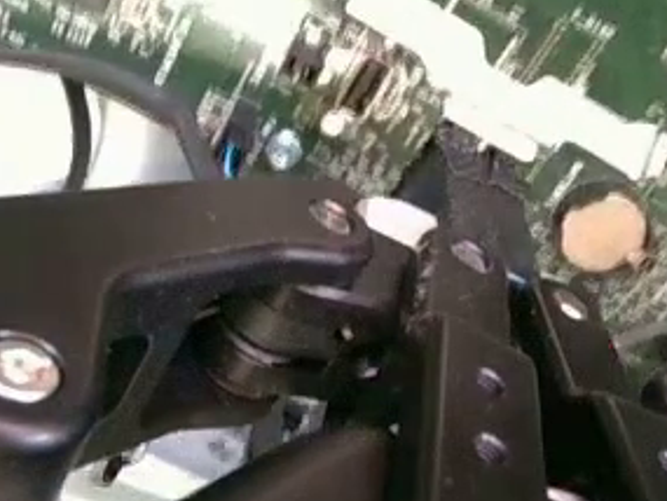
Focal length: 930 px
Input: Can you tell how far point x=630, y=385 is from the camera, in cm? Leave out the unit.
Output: 11.5
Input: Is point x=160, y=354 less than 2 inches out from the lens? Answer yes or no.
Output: no
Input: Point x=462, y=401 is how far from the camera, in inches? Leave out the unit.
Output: 3.4
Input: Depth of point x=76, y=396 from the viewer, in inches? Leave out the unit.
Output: 2.8
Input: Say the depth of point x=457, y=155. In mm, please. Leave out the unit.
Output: 155
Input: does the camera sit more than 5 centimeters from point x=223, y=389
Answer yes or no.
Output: yes
